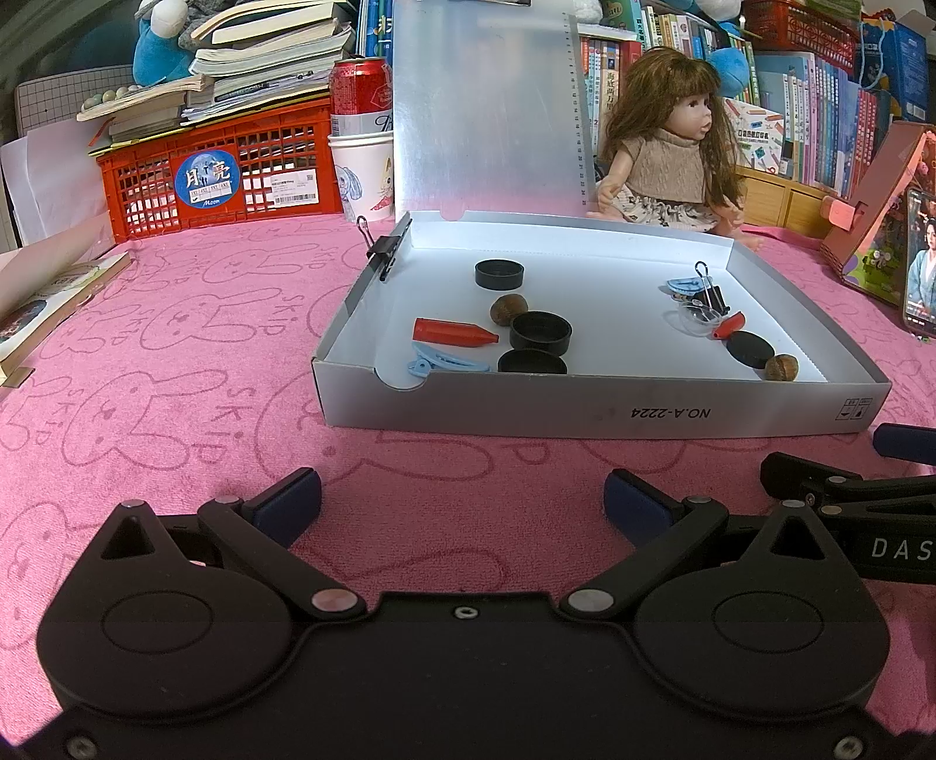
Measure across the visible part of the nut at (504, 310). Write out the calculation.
Real size ≈ 2.3 cm
Endpoints: (492, 321), (522, 296)
Size in pixels = √((522 − 492)² + (321 − 296)²) = 39 px
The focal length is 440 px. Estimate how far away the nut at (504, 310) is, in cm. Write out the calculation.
Depth = focal length × real size ÷ size in pixels = 440 × 2.3 ÷ 39 = 25.9 cm
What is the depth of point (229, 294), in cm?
30.0
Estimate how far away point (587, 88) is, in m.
0.449
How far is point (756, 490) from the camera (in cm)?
15.3
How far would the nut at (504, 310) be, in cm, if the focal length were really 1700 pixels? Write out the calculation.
Depth = focal length × real size ÷ size in pixels = 1700 × 2.3 ÷ 39 = 100.3 cm
